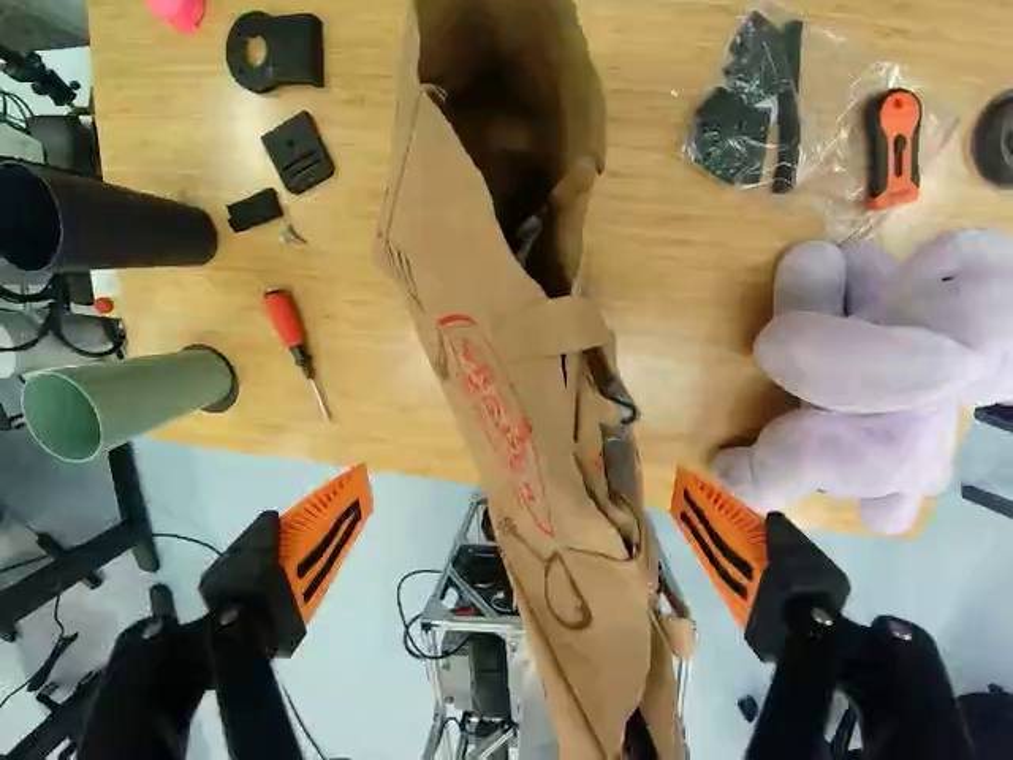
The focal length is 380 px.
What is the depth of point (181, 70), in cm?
39.7
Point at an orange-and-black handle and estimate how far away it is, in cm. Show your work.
Location: (891, 111)
Edge pixels: (894, 89), (894, 205)
Size in the image = 205 - 89 = 116 px
Actual size: about 10.4 cm
Depth = focal length * actual size / size in the image = 380 * 10.4 / 116 = 34.1 cm
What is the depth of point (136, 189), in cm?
43.8
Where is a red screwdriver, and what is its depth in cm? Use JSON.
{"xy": [279, 301], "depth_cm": 43.9}
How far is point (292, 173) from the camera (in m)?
0.412
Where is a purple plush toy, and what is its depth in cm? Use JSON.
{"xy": [884, 344], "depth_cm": 26.7}
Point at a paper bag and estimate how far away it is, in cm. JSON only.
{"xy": [500, 262], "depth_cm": 15.5}
